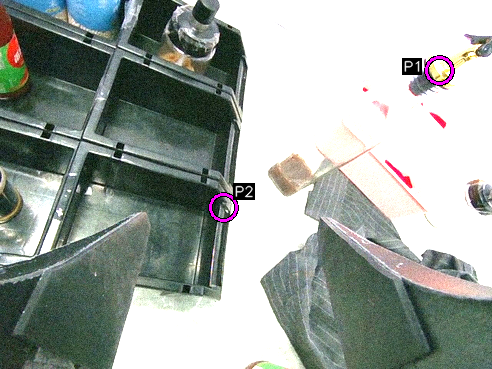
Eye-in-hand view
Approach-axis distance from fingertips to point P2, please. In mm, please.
129 mm along the approach axis.

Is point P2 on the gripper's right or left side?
Easy: left.

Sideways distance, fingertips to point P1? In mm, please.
Best guess: 167 mm to the right.

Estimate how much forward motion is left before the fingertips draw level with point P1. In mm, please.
155 mm forward.

